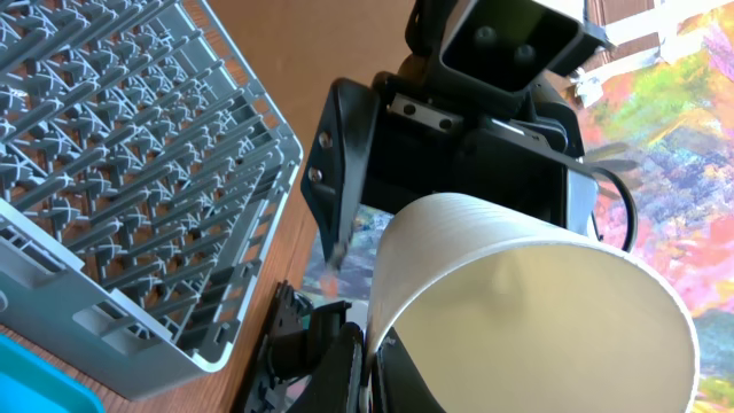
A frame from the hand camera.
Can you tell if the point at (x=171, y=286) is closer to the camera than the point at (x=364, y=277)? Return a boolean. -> True
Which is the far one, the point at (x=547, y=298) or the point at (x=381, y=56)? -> The point at (x=381, y=56).
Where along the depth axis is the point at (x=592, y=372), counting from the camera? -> ~4.1 inches.
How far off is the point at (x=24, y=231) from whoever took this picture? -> ~10.1 inches.
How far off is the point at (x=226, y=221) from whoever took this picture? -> ~21.4 inches.
